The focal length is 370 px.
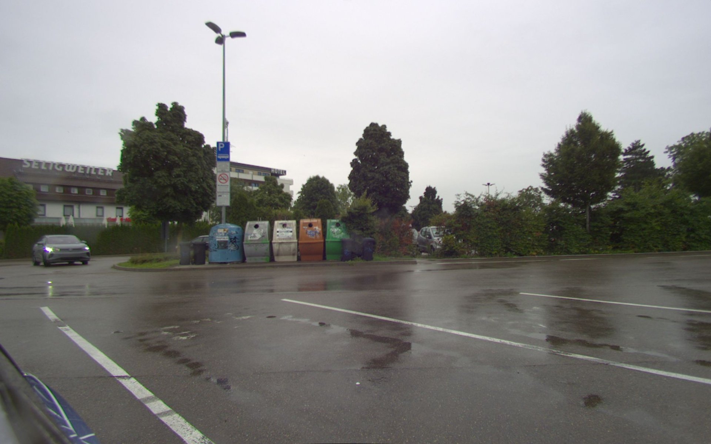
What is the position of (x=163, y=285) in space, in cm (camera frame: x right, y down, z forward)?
(-535, 179, 1058)

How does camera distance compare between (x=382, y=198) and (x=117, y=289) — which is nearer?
(x=117, y=289)

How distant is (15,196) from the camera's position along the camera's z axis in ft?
115

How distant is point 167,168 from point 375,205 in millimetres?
9779

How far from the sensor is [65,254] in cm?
1867

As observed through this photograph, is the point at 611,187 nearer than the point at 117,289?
No

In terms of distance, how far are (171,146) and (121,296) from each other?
402 inches

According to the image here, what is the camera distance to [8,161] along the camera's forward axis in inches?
2017

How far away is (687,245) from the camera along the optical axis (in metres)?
17.0

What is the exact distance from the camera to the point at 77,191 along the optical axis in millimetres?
53554

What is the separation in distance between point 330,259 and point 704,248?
17.0m

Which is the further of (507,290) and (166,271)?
(507,290)

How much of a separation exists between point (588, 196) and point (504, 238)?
4450 millimetres

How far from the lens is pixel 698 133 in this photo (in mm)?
47051

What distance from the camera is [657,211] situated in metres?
17.0

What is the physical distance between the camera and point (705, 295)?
16.8m

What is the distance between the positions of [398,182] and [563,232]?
26.5 ft

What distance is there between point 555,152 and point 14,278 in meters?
24.0

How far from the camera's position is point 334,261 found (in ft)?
49.7

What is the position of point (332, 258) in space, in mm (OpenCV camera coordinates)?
(-722, 1529, 15327)

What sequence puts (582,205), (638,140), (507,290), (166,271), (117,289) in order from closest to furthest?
(117,289), (166,271), (507,290), (582,205), (638,140)

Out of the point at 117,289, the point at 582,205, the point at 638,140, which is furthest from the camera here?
the point at 638,140

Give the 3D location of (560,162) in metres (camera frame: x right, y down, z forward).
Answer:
(9.92, -2.67, 17.45)
